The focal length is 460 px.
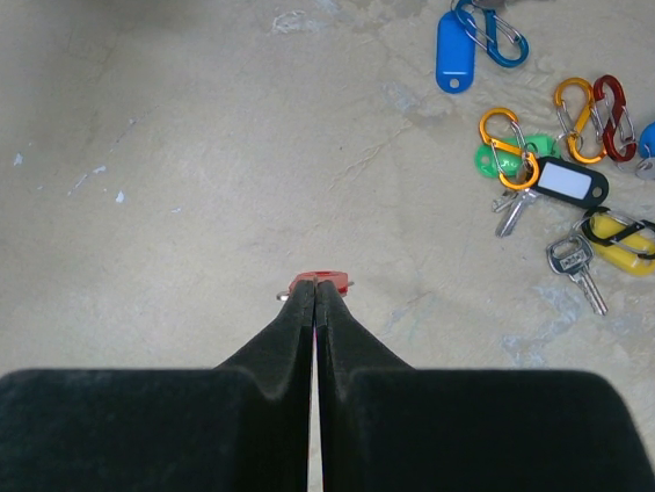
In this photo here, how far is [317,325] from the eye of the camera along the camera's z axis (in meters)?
0.105

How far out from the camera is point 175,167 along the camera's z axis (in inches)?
11.05

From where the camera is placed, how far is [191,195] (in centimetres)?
28.2

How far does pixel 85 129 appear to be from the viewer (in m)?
0.281

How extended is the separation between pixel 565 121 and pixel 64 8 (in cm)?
31.5

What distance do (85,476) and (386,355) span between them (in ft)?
0.205

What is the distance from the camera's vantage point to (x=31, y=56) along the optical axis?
11.01 inches

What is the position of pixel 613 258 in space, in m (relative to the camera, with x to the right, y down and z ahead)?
(0.169, 0.007, 0.269)

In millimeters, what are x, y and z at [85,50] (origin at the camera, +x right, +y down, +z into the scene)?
(-152, -122, 278)

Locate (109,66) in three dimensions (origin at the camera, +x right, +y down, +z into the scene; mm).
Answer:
(-136, -112, 278)

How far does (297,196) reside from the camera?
0.279 meters

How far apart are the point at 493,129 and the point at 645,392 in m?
0.185

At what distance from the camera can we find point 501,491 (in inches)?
1.17

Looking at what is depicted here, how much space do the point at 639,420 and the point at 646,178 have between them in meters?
0.147

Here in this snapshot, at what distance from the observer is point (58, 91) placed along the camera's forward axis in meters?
0.280

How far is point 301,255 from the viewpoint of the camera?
0.281 metres

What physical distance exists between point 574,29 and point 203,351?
297 millimetres

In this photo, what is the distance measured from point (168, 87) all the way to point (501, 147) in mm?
204
